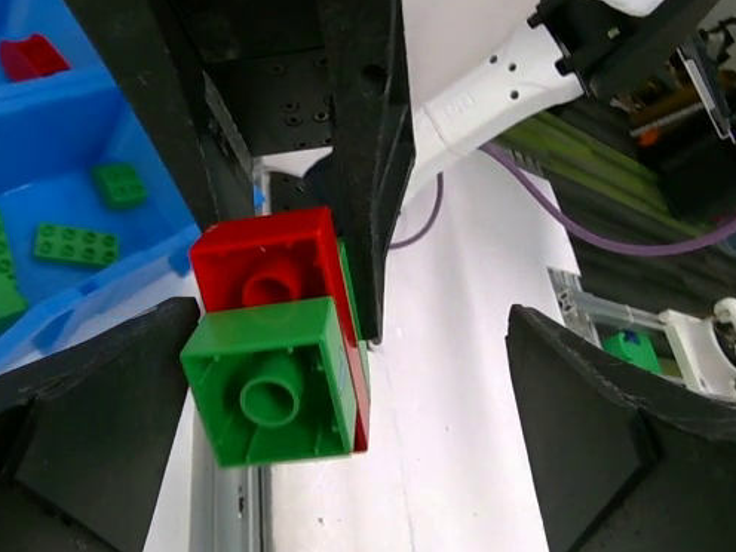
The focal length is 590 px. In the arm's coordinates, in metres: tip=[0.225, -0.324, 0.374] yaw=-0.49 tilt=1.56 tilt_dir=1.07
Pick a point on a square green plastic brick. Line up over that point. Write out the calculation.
Square green plastic brick: pixel (264, 367)
Going straight down, the gripper lands at: (348, 315)
Error right in the image ≈ -0.022 m
Error up in the image ≈ -0.022 m
Image right, in the arm's axes = (cos(yaw), sin(yaw)) = (cos(-0.49), sin(-0.49)) = (0.882, -0.471)
Image up, in the arm's axes = (-sin(yaw), cos(yaw)) = (0.471, 0.882)
Move = error right · image right + error up · image up = -0.022 · (0.882, -0.471) + (-0.022) · (0.471, 0.882) = (-0.030, -0.009) m
Goal = tip + move = (0.225, -0.324) + (-0.030, -0.009) = (0.195, -0.333) m
Distance to move = √((-0.030)² + (-0.009)²) = 0.031 m
Lined up before the move (within 0.02 m)? 0.031 ≥ 0.02, so no
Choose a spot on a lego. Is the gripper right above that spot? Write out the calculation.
Lego: pixel (120, 186)
Going straight down, the gripper lands at: (348, 315)
Error right in the image ≈ -0.050 m
Error up in the image ≈ 0.291 m
Image right, in the arm's axes = (cos(yaw), sin(yaw)) = (cos(-0.49), sin(-0.49)) = (0.882, -0.471)
Image up, in the arm's axes = (-sin(yaw), cos(yaw)) = (0.471, 0.882)
Move = error right · image right + error up · image up = -0.050 · (0.882, -0.471) + 0.291 · (0.471, 0.882) = (0.093, 0.280) m
Goal = tip + move = (0.225, -0.324) + (0.093, 0.280) = (0.318, -0.044) m
Distance to move = √(0.093² + 0.280²) = 0.295 m
Lined up (within 0.02 m)? 0.295 ≥ 0.02, so no
